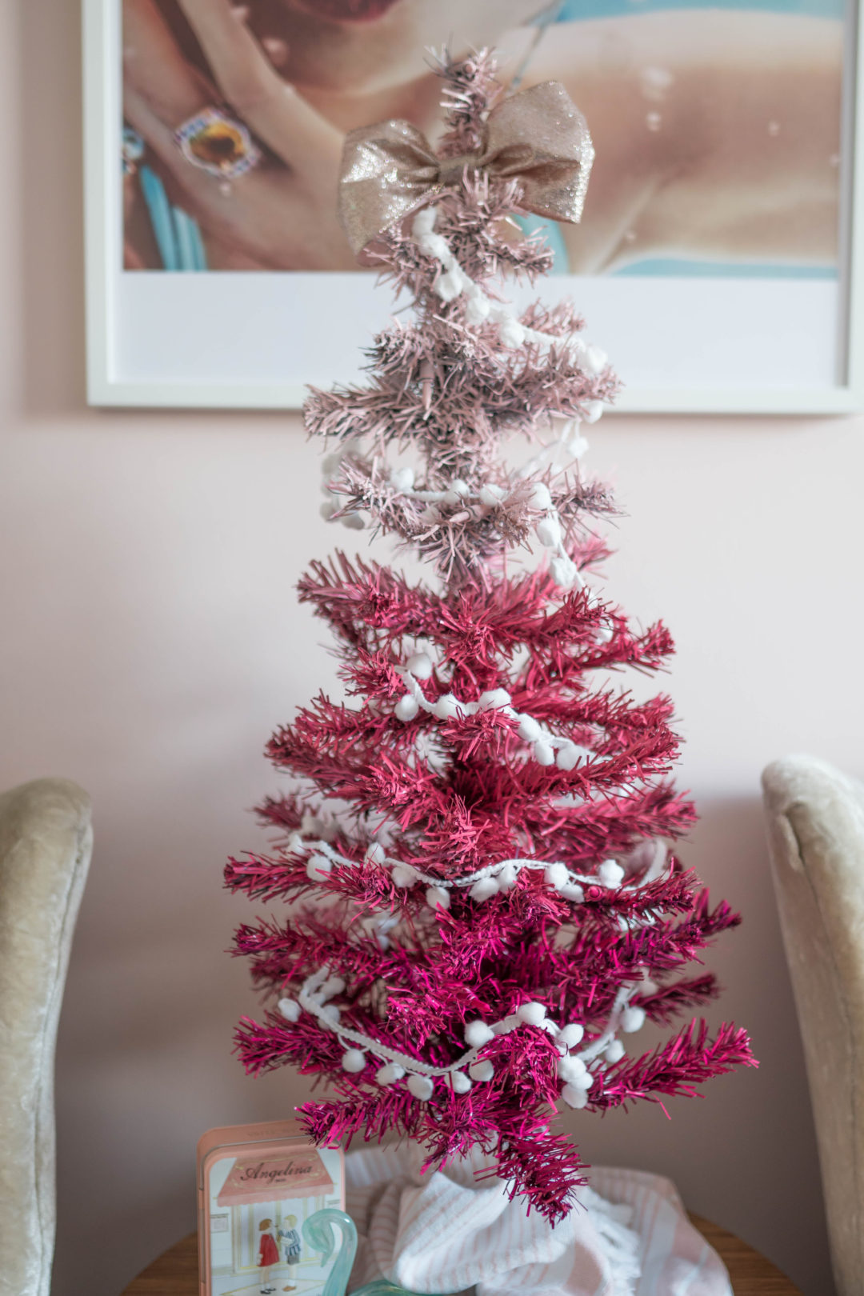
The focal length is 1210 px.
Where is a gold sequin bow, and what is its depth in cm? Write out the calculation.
Location: (506, 152)
Opposite edges: (340, 188), (588, 139)
Apparent size = sqrt((588 - 340)**2 + (188 - 139)**2) = 253 px
True size ~ 18.0 cm
Depth = focal length * true size / apparent size = 1210 * 18.0 / 253 = 86.1 cm
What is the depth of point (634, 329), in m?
1.197
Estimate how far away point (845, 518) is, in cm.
123.4
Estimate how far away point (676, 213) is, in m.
1.187
